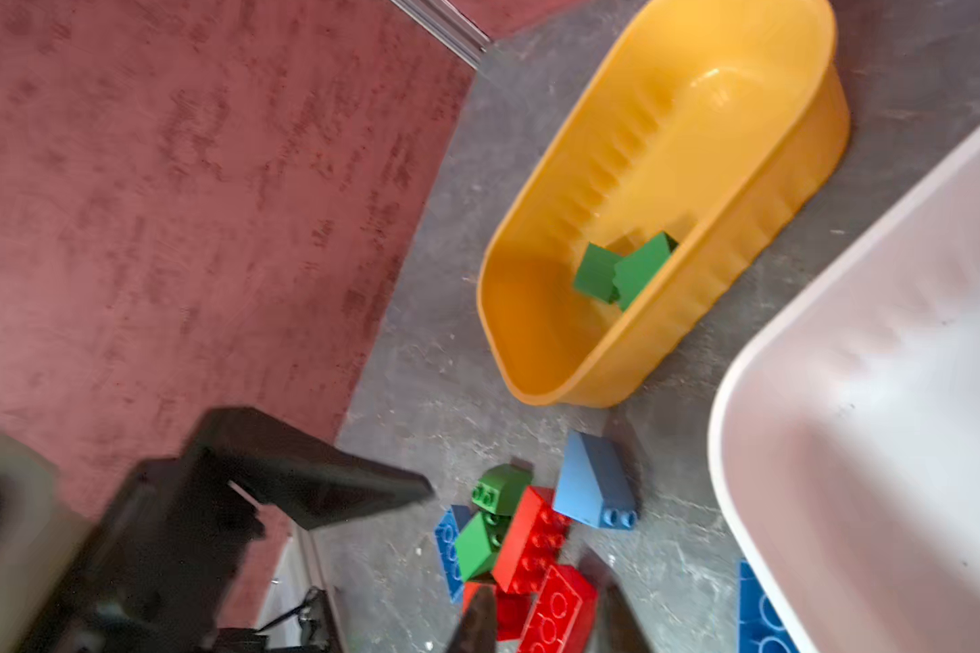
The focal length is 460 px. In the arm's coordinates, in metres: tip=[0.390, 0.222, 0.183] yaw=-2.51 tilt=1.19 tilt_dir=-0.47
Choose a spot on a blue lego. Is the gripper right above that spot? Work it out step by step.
Blue lego: pixel (594, 495)
Where the gripper would land: (823, 616)
Offset right in the picture ~ -0.097 m
Offset up in the picture ~ 0.059 m
Picture right, in the arm's axes = (cos(yaw), sin(yaw)) = (cos(-2.51), sin(-2.51)) = (-0.807, -0.590)
Picture up, in the arm's axes = (-sin(yaw), cos(yaw)) = (0.590, -0.807)
Move = offset right * picture right + offset up * picture up = -0.097 * (-0.807, -0.590) + 0.059 * (0.590, -0.807) = (0.113, 0.010) m
Goal = tip + move = (0.390, 0.222) + (0.113, 0.010) = (0.503, 0.232) m
Length of the move = sqrt(0.113**2 + 0.010**2) = 0.113 m
Lined up (within 0.02 m)? 0.113 >= 0.02, so no
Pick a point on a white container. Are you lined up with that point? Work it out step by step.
White container: pixel (941, 526)
Where the gripper would land: (823, 616)
Offset right in the picture ~ 0.050 m
Offset up in the picture ~ 0.026 m
Picture right, in the arm's axes = (cos(yaw), sin(yaw)) = (cos(-2.51), sin(-2.51)) = (-0.807, -0.590)
Picture up, in the arm's axes = (-sin(yaw), cos(yaw)) = (0.590, -0.807)
Move = offset right * picture right + offset up * picture up = 0.050 * (-0.807, -0.590) + 0.026 * (0.590, -0.807) = (-0.025, -0.050) m
Goal = tip + move = (0.390, 0.222) + (-0.025, -0.050) = (0.365, 0.172) m
Length of the move = sqrt((-0.025)**2 + (-0.050)**2) = 0.056 m
Lined up (within 0.02 m)? 0.056 >= 0.02, so no
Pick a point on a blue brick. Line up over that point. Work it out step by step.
Blue brick: pixel (454, 520)
Where the gripper would land: (823, 616)
Offset right in the picture ~ -0.260 m
Offset up in the picture ~ 0.069 m
Picture right, in the arm's axes = (cos(yaw), sin(yaw)) = (cos(-2.51), sin(-2.51)) = (-0.807, -0.590)
Picture up, in the arm's axes = (-sin(yaw), cos(yaw)) = (0.590, -0.807)
Move = offset right * picture right + offset up * picture up = -0.260 * (-0.807, -0.590) + 0.069 * (0.590, -0.807) = (0.251, 0.098) m
Goal = tip + move = (0.390, 0.222) + (0.251, 0.098) = (0.641, 0.320) m
Length of the move = sqrt(0.251**2 + 0.098**2) = 0.269 m
Lined up before moving (within 0.02 m)? 0.269 >= 0.02, so no
